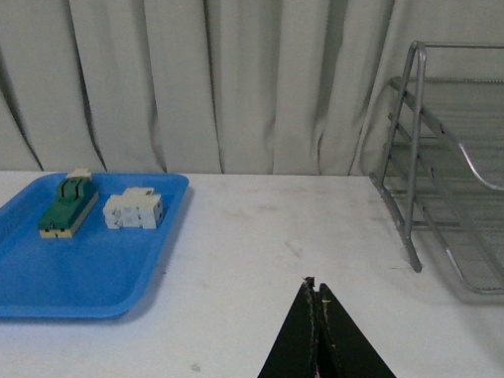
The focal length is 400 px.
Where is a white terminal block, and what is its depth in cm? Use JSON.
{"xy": [137, 208], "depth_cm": 57.2}
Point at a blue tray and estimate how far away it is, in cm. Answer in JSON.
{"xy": [13, 273], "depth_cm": 50.3}
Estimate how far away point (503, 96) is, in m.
0.65
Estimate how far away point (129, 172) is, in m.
0.74
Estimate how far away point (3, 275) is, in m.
0.50
